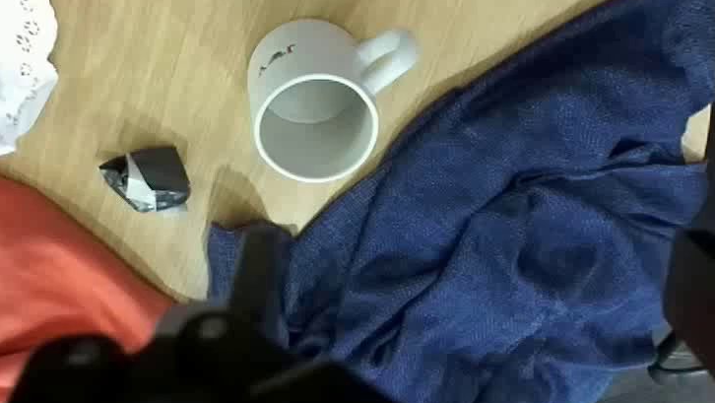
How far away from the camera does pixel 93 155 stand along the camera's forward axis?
615 millimetres

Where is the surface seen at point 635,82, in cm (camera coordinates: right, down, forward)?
(21.9, -9.5, 57.6)

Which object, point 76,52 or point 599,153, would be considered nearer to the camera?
point 76,52

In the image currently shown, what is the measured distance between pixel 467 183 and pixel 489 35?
0.131 m

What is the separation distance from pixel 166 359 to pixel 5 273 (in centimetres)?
56.5

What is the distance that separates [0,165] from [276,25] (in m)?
0.265

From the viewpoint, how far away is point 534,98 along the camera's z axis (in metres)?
0.609

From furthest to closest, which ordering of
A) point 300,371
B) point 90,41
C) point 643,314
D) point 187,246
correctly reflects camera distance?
1. point 643,314
2. point 187,246
3. point 90,41
4. point 300,371

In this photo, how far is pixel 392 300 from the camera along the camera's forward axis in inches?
27.42

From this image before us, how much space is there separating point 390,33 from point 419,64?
0.248 feet

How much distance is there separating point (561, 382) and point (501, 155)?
31.1 cm

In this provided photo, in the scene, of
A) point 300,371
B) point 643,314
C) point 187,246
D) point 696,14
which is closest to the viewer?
point 300,371

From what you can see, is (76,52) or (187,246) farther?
(187,246)

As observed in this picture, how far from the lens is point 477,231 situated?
0.671 metres

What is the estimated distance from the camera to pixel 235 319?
11.9 centimetres

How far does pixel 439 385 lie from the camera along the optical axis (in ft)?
2.486

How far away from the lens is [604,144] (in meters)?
0.633

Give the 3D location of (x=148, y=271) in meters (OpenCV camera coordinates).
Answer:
(-0.202, 0.067, 0.693)

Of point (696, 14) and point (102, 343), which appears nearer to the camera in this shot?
point (102, 343)

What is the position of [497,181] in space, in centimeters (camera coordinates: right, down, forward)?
(12.4, -1.8, 64.7)

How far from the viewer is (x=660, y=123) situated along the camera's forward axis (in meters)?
0.629

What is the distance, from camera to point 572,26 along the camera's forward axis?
2.002 ft

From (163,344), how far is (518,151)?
0.545m
